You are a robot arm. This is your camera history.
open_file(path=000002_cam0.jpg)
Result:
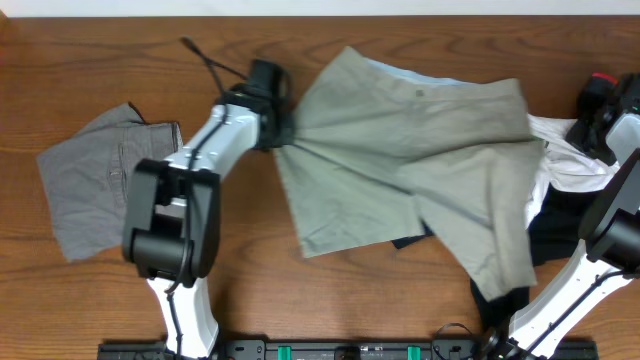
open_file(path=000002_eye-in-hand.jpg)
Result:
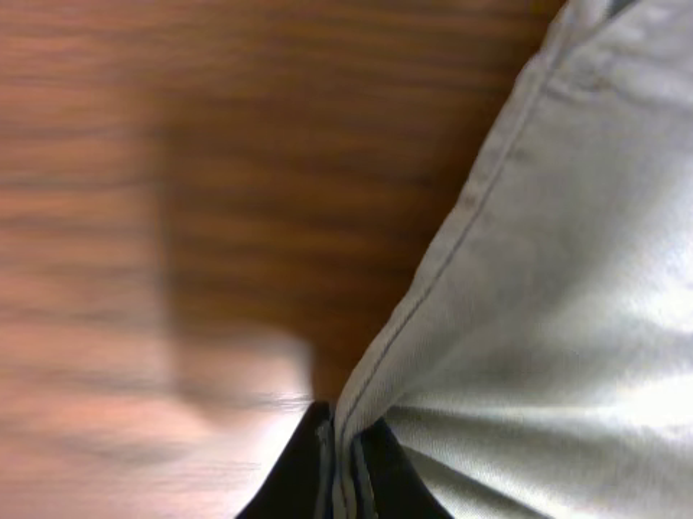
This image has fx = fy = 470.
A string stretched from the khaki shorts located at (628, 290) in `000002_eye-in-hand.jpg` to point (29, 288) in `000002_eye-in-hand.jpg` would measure 14.9 centimetres.
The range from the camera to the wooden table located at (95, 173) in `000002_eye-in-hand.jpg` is 10.7 centimetres.
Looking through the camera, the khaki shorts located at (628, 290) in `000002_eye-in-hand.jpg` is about 12.1 centimetres away.
